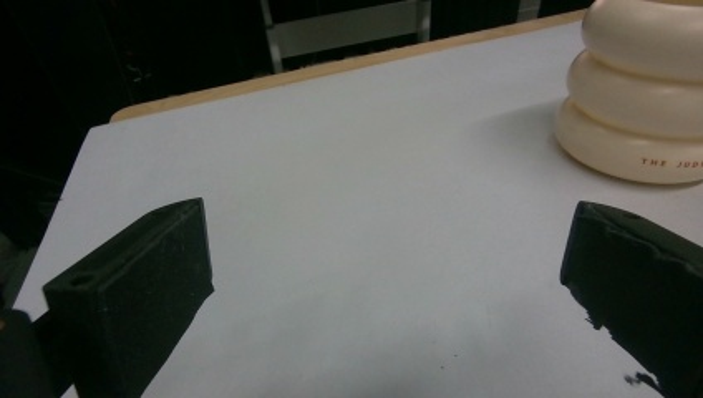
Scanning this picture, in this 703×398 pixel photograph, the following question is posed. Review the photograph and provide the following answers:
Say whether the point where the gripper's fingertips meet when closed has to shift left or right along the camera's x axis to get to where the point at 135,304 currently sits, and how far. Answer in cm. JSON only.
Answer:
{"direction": "left", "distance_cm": 4.7}

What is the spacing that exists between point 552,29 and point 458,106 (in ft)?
0.912

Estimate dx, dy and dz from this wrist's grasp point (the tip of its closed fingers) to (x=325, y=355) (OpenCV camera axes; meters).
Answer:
(-0.021, 0.062, 0.045)

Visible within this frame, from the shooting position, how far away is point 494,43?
1.489 feet

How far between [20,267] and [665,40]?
1.601 m

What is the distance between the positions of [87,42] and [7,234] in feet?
2.201

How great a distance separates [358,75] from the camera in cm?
41.0

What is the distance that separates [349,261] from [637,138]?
0.183 meters

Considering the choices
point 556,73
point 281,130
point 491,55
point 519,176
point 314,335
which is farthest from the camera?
point 491,55

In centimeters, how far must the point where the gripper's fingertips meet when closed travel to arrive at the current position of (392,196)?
12.7

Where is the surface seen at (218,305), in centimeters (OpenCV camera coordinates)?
(-6.9, 5.5, 18.5)

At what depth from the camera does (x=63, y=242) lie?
23.2 centimetres

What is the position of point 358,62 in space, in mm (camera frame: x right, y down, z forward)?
(10, -190, 498)

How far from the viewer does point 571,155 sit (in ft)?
0.808

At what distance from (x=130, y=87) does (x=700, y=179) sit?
143.6 cm

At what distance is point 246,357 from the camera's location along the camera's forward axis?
6.37 inches

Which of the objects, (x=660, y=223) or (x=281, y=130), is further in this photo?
(x=281, y=130)

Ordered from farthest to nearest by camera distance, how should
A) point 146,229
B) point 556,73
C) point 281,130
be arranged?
point 556,73 > point 281,130 > point 146,229

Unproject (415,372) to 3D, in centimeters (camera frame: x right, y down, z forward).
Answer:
(2.7, 7.2, 15.0)

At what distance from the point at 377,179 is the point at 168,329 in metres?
0.196

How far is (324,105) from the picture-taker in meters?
0.355

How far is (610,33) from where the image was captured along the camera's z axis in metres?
0.198

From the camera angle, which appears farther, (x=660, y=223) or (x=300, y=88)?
(x=300, y=88)

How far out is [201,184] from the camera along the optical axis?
269 mm

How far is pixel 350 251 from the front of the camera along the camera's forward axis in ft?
0.672

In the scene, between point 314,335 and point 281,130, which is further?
point 281,130

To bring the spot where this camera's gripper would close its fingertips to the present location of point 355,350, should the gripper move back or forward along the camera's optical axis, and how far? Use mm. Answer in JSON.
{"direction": "forward", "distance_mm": 46}
